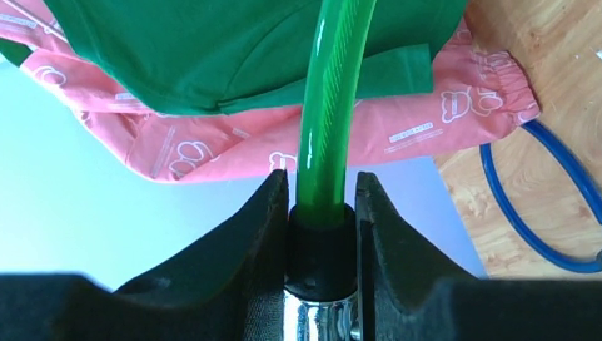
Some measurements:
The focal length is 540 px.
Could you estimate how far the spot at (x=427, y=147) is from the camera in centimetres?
51

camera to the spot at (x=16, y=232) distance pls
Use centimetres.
89

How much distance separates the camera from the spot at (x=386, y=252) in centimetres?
9

